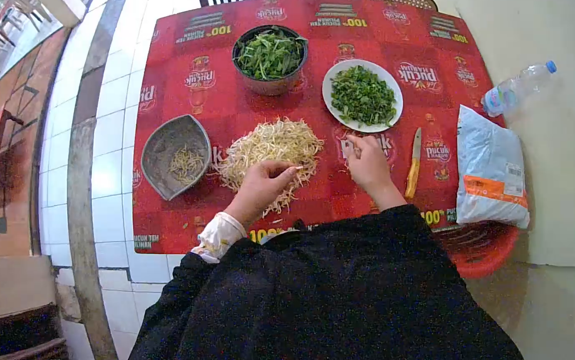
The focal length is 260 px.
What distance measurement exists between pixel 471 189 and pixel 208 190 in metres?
0.68

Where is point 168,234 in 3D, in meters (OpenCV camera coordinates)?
(-0.307, 0.137, 0.600)

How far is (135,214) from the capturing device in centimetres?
60.1

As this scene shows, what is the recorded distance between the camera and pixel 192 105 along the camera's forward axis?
64.3 cm

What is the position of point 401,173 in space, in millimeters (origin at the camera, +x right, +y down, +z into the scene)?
(295, -20, 617)

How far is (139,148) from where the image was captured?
627 mm

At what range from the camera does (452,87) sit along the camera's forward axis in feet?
2.19

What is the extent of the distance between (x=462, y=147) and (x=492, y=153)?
0.10 meters

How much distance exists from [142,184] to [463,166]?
0.88m

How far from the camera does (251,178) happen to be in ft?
1.34

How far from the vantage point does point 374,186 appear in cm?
42.5

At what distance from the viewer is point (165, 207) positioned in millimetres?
609

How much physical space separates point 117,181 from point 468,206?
5.703 ft

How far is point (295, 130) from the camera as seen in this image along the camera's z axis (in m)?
0.61

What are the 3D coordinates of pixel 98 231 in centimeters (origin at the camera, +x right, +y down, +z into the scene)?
(-120.7, 31.4, 127.7)

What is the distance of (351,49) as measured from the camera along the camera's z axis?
0.67m
